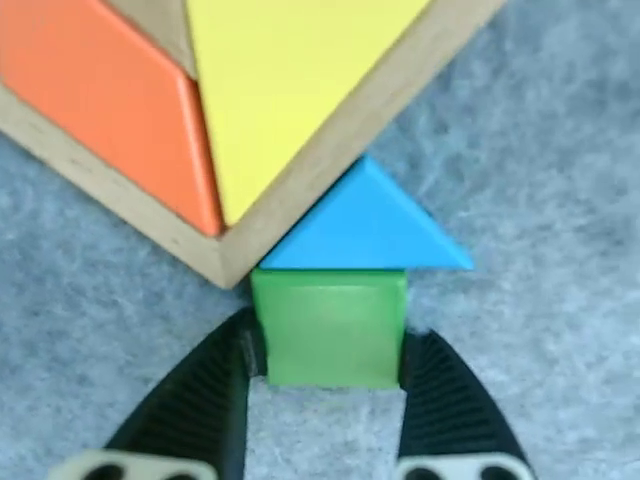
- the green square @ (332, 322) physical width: 0.03 m.
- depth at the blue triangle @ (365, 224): 0.10 m.
